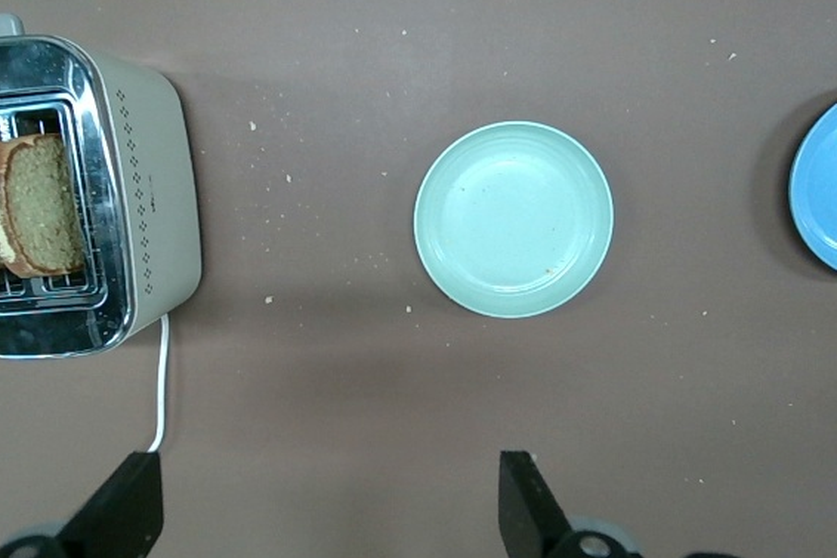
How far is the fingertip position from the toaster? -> 401 mm
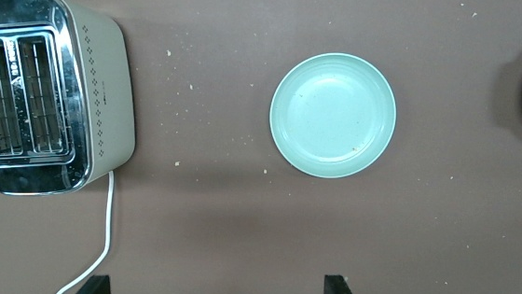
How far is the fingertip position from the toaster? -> 394 mm
